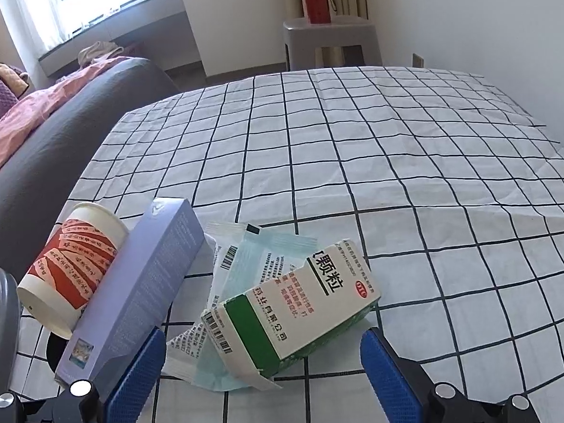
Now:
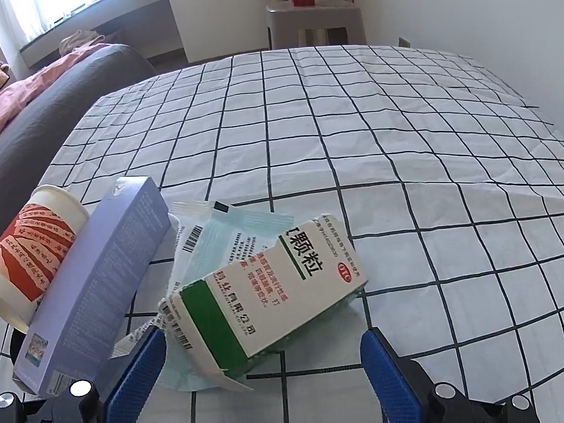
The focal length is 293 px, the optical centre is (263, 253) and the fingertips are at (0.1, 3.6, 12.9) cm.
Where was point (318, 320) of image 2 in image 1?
[338, 330]
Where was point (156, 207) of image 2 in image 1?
[192, 227]
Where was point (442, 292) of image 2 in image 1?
[446, 306]
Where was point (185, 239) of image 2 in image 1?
[222, 258]
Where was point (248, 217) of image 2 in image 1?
[276, 238]
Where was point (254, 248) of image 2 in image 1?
[283, 267]
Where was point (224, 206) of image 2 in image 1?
[255, 228]
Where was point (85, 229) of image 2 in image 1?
[126, 245]
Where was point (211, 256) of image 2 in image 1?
[245, 273]
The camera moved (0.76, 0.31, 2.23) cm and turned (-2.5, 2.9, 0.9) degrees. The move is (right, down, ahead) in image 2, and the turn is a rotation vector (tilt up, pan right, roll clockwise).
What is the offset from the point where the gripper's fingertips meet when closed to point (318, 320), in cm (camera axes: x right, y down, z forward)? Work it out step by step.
In image 1: (338, 330)
Lens distortion: small
Corrected for the turn = (338, 330) rotated by (2.5, -2.9, -0.9) degrees = (323, 315)
Disparity in x = 323 - 318 = 5 px, too small to triangulate
Depth ≈ 14.9 cm
Right of the camera = (x - centre x) × depth / focal length = (318 - 263) × 14.9 / 293 = 2.8 cm
Down from the camera = (y - centre y) × depth / focal length = (320 - 253) × 14.9 / 293 = 3.4 cm
From the fingertips = (right, down, depth) - fingertips = (2.8, 3.4, 14.9) - (0.1, 3.6, 12.9) = (2.7, -0.2, 2.0) cm
Between the fingers? no
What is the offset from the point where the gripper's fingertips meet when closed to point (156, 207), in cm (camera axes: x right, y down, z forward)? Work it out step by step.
In image 1: (192, 227)
Lens distortion: too large to triangulate
Depth ≈ 18.7 cm
Right of the camera ≈ -7.2 cm
Down from the camera ≈ -3.0 cm
From the fingertips = (right, down, depth) - fingertips = (-7.2, -3.0, 18.7) - (0.1, 3.6, 12.9) = (-7.3, -6.6, 5.8) cm
Between the fingers? no
